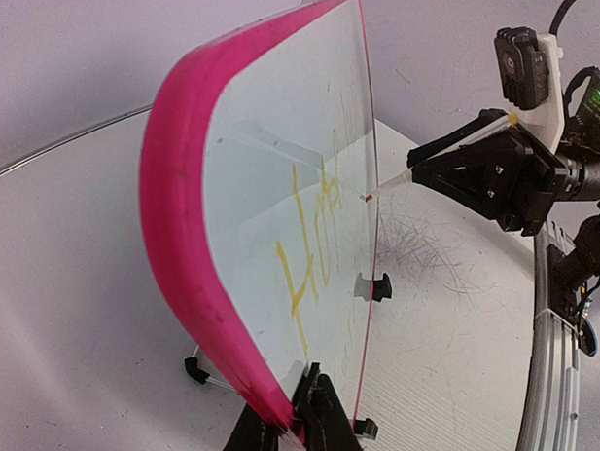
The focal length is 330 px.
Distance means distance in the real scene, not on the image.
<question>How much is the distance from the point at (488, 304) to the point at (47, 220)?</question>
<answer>58.0 cm</answer>
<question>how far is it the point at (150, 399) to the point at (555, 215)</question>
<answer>83.8 cm</answer>
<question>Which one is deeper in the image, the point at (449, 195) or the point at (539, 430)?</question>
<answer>the point at (539, 430)</answer>
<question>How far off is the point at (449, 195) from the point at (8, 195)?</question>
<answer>48.3 cm</answer>
